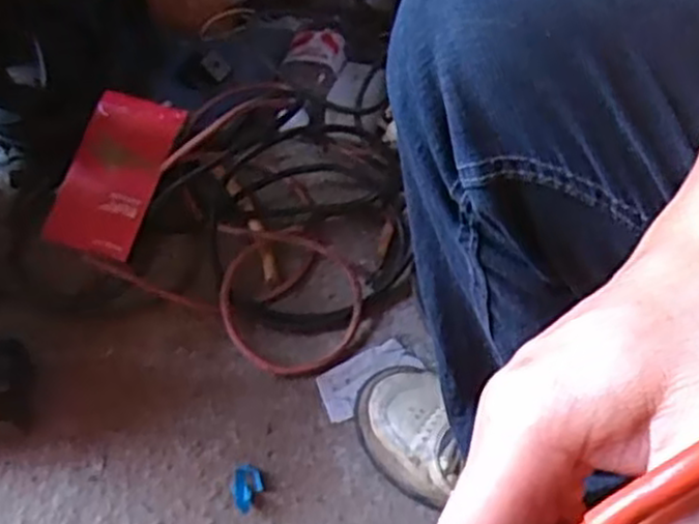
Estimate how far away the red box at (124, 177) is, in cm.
77.0
